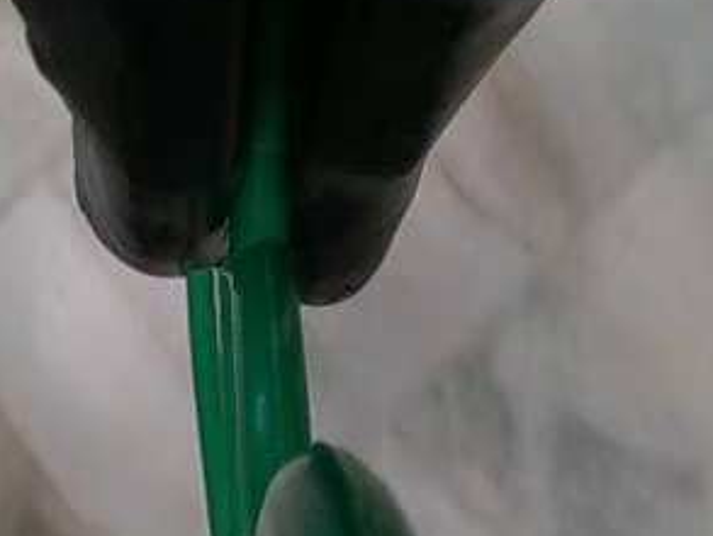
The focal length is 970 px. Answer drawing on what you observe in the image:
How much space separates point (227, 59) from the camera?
0.06 m

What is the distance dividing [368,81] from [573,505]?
650mm

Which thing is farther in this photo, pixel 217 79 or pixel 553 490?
pixel 553 490

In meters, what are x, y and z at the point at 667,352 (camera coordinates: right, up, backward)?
(0.206, -0.057, -0.671)

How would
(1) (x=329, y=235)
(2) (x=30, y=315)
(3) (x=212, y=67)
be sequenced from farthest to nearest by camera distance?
1. (2) (x=30, y=315)
2. (1) (x=329, y=235)
3. (3) (x=212, y=67)

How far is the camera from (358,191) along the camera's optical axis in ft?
0.26

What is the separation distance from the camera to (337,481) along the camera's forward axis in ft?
0.21

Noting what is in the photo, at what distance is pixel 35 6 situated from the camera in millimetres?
60

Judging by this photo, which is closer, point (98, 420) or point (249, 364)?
point (249, 364)

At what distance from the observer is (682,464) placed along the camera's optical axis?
680 millimetres

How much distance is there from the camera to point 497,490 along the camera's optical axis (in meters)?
0.67

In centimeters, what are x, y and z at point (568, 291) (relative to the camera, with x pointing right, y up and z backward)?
(13.8, -1.6, -66.0)

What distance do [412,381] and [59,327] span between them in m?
0.24

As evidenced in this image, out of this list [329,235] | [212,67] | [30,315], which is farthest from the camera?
[30,315]

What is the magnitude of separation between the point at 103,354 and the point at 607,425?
0.34m

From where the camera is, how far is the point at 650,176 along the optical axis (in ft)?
2.16

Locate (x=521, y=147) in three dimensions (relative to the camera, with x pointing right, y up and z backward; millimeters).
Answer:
(105, 77, -646)

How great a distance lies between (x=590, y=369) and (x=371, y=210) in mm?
610

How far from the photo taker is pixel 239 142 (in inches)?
2.92

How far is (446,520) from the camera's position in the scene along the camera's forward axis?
0.67 meters

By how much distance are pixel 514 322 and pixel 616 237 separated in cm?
8.6

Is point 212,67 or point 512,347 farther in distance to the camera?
point 512,347

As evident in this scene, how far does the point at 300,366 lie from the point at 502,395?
0.59 m
